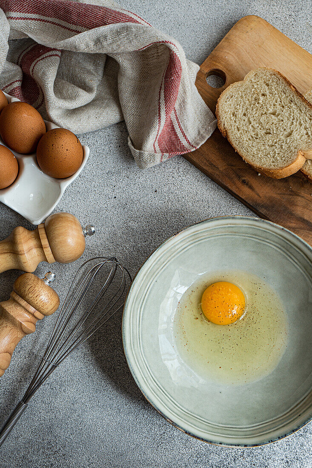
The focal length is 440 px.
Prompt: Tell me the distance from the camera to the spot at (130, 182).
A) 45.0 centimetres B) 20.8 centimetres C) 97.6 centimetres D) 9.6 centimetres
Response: A) 45.0 centimetres

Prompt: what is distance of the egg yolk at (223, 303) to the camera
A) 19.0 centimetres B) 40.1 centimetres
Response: B) 40.1 centimetres

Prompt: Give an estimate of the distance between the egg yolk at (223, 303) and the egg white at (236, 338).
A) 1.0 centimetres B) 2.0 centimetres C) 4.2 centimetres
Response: C) 4.2 centimetres

